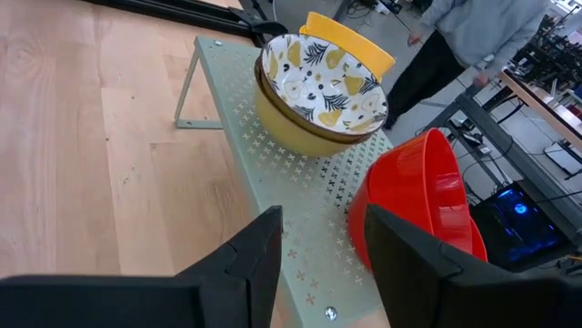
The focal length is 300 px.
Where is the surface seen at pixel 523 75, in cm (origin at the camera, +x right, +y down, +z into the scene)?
(163.6, -64.3, 206.6)

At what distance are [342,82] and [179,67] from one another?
33.3 centimetres

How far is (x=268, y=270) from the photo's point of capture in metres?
0.078

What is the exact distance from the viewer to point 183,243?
12.58 inches

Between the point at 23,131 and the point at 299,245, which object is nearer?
the point at 299,245

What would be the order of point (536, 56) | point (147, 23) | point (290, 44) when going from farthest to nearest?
1. point (536, 56)
2. point (147, 23)
3. point (290, 44)

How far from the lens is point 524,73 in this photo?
6.838ft

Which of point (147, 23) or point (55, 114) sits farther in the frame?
point (147, 23)

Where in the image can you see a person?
(473,27)

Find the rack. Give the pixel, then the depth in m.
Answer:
(300, 228), 0.231 m

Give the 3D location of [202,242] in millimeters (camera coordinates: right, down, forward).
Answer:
(-101, 86, 330)

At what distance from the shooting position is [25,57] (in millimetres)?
370

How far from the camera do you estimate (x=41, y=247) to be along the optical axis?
0.260 meters

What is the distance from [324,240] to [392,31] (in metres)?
4.488

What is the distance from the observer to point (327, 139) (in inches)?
8.89

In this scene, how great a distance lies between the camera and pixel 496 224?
1991mm

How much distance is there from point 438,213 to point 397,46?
13.469 feet

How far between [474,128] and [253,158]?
107.41 inches

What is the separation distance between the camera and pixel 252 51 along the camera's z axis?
363 millimetres
